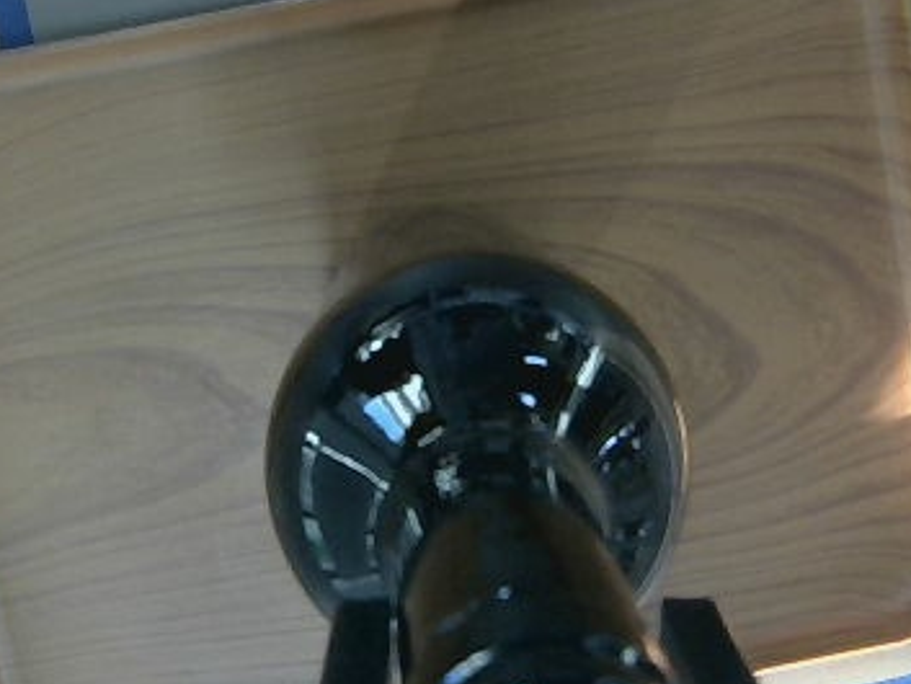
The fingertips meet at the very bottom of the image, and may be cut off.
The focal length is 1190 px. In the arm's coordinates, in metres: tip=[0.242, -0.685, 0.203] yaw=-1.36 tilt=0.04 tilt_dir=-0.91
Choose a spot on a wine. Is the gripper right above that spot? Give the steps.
Wine: pixel (478, 396)
Where the gripper would land: (453, 374)
Offset right in the picture ≈ -0.003 m
Offset up in the picture ≈ 0.029 m
Picture right, in the arm's axes = (cos(yaw), sin(yaw)) = (cos(-1.36), sin(-1.36)) = (0.209, -0.978)
Picture up, in the arm's axes = (-sin(yaw), cos(yaw)) = (0.978, 0.209)
Move = offset right × picture right + offset up × picture up = -0.003 × (0.209, -0.978) + 0.029 × (0.978, 0.209) = (0.028, 0.009) m
New position = tip + move = (0.242, -0.685) + (0.028, 0.009) = (0.270, -0.676) m
Distance to move = √(0.028² + 0.009²) = 0.029 m
Lined up (within 0.02 m)? 0.029 ≥ 0.02, so no
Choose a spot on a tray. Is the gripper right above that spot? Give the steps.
Tray: pixel (120, 267)
Where the gripper would land: (453, 374)
Offset right in the picture ≈ -0.098 m
Offset up in the picture ≈ 0.034 m
Picture right, in the arm's axes = (cos(yaw), sin(yaw)) = (cos(-1.36), sin(-1.36)) = (0.209, -0.978)
Picture up, in the arm's axes = (-sin(yaw), cos(yaw)) = (0.978, 0.209)
Move = offset right × picture right + offset up × picture up = -0.098 × (0.209, -0.978) + 0.034 × (0.978, 0.209) = (0.013, 0.103) m
New position = tip + move = (0.242, -0.685) + (0.013, 0.103) = (0.255, -0.582) m
Distance to move = √(0.013² + 0.103²) = 0.104 m
Lined up (within 0.02 m)? 0.104 ≥ 0.02, so no
